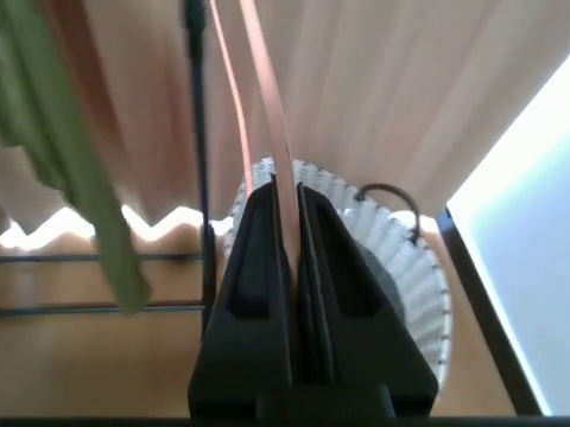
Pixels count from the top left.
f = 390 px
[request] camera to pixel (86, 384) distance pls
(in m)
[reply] The camera is 0.822 m from pixel (86, 384).
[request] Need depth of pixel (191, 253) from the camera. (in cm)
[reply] It's 106.0 cm away.
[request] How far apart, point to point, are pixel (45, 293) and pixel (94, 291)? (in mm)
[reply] Roughly 118 mm in a straight line.
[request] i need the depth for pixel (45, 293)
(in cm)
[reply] 91.0 cm from the camera.
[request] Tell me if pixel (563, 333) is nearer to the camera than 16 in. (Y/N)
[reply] N
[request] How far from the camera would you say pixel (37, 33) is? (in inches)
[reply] It's about 15.1 in away.
